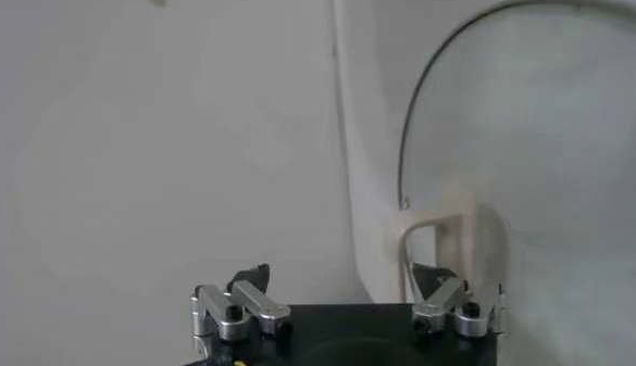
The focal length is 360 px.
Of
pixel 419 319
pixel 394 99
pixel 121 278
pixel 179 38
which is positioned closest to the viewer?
pixel 419 319

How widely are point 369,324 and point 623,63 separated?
0.14m

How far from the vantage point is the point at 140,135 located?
1.701 feet

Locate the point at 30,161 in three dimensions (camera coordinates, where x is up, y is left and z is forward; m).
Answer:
(0.030, 0.404, 0.504)

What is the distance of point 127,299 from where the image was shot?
0.57 metres

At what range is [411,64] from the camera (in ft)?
0.98

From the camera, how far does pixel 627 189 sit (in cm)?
13.6

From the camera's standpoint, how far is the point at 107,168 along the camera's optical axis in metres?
0.52

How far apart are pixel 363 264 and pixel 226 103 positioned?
319mm

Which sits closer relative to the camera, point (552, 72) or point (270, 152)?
point (552, 72)

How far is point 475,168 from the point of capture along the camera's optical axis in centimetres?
23.0

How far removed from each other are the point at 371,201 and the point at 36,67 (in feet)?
1.57

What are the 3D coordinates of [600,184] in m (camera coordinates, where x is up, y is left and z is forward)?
(0.000, -0.118, 0.146)

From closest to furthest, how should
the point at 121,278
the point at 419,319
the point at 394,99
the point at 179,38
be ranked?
1. the point at 419,319
2. the point at 394,99
3. the point at 179,38
4. the point at 121,278

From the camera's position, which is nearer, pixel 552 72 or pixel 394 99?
pixel 552 72

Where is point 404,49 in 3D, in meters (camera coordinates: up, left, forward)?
(0.114, -0.075, 0.305)

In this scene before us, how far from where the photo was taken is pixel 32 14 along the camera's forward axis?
463 millimetres

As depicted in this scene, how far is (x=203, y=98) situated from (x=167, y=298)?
0.33 metres

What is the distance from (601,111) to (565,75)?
0.02 metres

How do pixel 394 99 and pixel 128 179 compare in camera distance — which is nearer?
pixel 394 99

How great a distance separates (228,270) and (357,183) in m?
0.26

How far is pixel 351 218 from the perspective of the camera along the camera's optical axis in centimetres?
60.1

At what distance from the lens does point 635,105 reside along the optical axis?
0.13m
